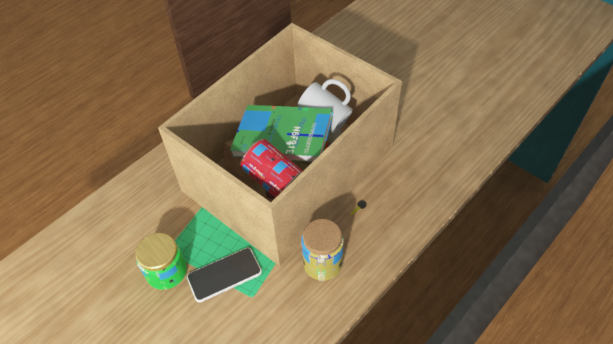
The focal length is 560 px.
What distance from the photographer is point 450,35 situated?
61.73 inches

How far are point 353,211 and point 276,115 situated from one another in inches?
10.54

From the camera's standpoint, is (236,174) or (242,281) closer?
(242,281)

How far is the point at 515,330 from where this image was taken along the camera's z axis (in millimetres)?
1903

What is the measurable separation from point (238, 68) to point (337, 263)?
0.458 metres

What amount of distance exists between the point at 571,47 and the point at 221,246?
3.515 feet

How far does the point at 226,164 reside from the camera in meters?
1.292

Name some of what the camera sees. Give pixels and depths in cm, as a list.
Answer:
- book (285, 130): 116.5 cm
- can (269, 166): 105.9 cm
- jar (161, 261): 107.2 cm
- phone (223, 274): 114.6 cm

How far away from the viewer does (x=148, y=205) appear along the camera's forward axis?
1263 millimetres

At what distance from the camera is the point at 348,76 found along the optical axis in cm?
125.3

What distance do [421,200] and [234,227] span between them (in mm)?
414

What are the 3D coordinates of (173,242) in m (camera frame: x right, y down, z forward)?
(-0.258, 0.137, 1.095)

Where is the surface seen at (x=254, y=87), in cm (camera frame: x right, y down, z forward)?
(-11.8, -19.2, 128.0)

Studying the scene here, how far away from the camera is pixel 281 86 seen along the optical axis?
137.0 cm

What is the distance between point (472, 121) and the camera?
1379mm

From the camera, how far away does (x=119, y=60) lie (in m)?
2.759

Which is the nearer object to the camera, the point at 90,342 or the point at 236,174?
the point at 90,342

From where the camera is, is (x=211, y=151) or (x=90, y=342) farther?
(x=211, y=151)
